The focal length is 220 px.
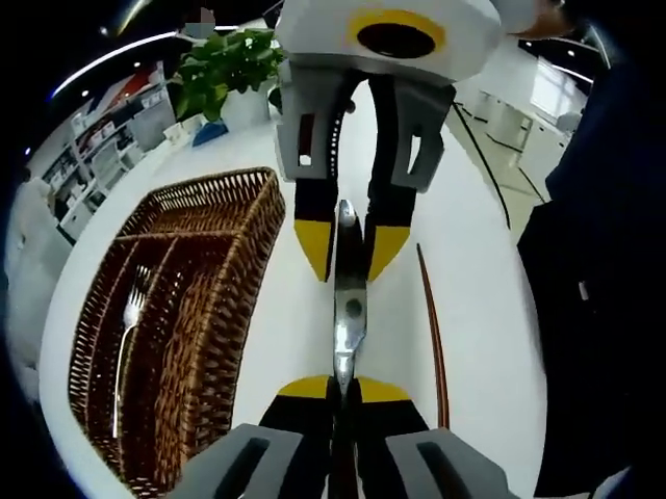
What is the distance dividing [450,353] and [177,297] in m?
0.24

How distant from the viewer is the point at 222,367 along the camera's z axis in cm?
12.2

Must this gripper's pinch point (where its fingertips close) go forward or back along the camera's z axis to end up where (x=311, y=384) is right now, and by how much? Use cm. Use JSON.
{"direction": "back", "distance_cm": 3.8}

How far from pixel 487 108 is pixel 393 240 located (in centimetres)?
362.5

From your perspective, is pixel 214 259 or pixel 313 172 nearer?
pixel 313 172

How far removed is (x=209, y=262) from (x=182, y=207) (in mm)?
153

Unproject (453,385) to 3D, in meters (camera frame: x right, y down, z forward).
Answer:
(0.081, 0.087, 0.133)

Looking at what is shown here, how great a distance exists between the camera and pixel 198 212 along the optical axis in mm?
248

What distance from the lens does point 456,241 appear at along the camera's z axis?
0.691ft

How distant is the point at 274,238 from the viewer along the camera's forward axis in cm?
21.1

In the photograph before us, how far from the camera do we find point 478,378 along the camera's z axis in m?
0.13

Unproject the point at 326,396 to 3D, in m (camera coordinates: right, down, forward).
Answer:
(-0.008, 0.052, 0.078)

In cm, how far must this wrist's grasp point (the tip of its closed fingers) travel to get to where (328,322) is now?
4.4

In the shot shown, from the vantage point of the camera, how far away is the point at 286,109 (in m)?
0.08

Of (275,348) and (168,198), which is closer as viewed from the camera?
(275,348)

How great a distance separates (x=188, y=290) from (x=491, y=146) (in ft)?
10.22

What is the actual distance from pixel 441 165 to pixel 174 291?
0.39 m

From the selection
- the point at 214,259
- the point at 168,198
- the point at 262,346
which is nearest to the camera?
the point at 262,346

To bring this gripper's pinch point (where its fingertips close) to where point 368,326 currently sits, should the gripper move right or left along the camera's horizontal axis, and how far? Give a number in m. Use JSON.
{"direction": "right", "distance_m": 0.021}

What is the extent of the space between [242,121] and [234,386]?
60.3cm

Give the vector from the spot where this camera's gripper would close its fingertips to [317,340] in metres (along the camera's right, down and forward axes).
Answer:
(-0.018, 0.003, 0.034)

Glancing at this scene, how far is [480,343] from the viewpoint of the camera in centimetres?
15.0

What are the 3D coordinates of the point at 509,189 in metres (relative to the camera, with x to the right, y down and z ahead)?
(1.456, -0.701, 1.456)

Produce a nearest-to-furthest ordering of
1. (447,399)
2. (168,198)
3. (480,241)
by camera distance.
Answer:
1. (447,399)
2. (480,241)
3. (168,198)

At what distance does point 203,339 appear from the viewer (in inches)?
4.20

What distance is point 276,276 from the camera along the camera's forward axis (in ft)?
0.63

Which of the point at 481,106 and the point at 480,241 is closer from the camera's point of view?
the point at 480,241
